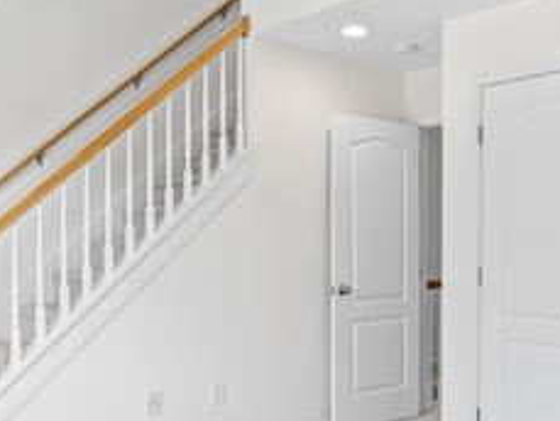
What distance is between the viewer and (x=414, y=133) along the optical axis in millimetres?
5059

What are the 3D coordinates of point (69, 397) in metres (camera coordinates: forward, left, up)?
(3.75, 0.97, -0.89)

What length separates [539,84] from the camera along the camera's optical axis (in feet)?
11.6

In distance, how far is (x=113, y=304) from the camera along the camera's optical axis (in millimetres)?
3886

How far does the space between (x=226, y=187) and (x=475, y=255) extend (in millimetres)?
1423

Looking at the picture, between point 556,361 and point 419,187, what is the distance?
1864 millimetres

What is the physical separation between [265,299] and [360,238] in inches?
29.7

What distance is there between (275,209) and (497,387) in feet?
5.36

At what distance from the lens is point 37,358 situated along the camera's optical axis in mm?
3660

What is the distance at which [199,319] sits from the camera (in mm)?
4196

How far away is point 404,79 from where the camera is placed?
5.16 metres

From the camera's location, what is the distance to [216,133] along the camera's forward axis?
5.28m

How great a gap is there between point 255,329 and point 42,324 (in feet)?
3.91

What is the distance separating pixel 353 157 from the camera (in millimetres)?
4789

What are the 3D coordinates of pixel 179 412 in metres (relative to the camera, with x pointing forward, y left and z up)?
(4.11, 0.51, -1.07)

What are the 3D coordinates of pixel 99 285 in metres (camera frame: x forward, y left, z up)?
(3.86, 0.86, -0.37)

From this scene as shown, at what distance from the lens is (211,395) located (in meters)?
4.23

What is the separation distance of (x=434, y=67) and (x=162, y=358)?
8.20 ft
